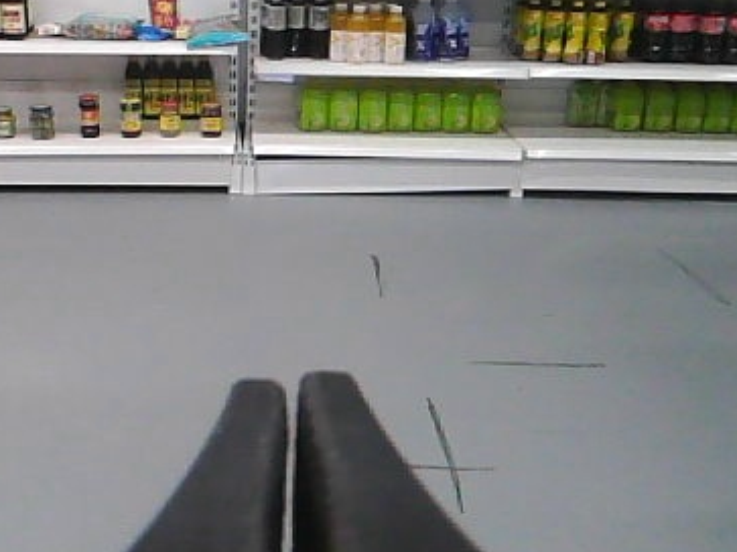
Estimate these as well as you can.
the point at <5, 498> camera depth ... 165.7 cm.
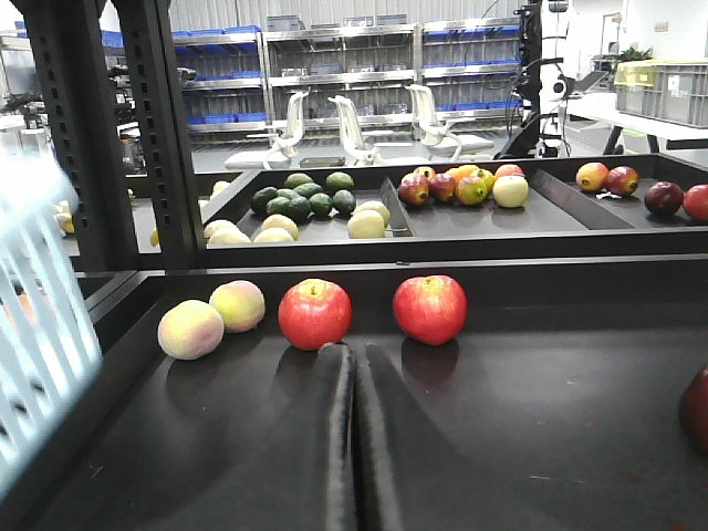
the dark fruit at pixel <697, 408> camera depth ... 48.8 cm.
